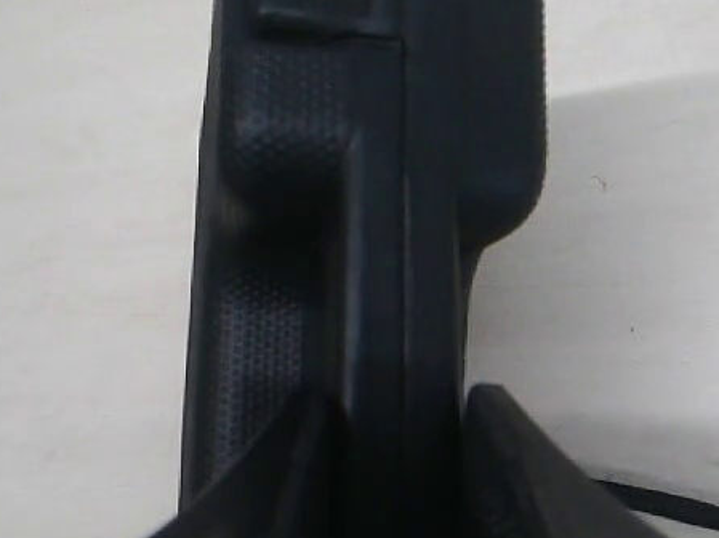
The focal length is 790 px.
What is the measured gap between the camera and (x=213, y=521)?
0.077 metres

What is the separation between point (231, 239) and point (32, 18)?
0.337 metres

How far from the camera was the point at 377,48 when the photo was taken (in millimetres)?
115

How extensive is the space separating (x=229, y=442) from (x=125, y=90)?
0.284 m

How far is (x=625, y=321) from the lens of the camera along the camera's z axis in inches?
10.29

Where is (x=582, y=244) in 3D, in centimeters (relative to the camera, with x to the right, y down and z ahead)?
(7.7, -0.9, 27.1)

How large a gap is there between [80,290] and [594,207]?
231mm

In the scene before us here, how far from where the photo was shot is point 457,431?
0.110 meters

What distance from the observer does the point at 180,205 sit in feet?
1.142

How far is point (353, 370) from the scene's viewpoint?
0.108 metres

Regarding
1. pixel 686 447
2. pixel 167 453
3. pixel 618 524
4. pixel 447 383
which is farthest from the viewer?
pixel 167 453

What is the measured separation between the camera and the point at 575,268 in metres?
0.271

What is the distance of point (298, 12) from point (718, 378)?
0.637 ft

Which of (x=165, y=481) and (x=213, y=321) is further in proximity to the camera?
(x=165, y=481)

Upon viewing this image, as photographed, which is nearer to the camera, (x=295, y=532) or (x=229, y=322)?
(x=295, y=532)

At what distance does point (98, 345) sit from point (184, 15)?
15.5cm

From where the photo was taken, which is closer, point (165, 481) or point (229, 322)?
point (229, 322)

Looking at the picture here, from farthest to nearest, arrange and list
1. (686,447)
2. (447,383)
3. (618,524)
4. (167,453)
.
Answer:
(167,453) > (686,447) > (447,383) > (618,524)

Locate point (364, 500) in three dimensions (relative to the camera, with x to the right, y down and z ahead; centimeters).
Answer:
(0.1, 3.1, 10.6)

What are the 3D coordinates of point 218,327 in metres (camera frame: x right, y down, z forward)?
(-0.023, 0.010, 0.129)

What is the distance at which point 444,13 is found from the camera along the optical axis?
0.119m

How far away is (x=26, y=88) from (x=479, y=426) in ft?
1.198

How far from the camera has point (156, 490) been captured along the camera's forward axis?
0.332m
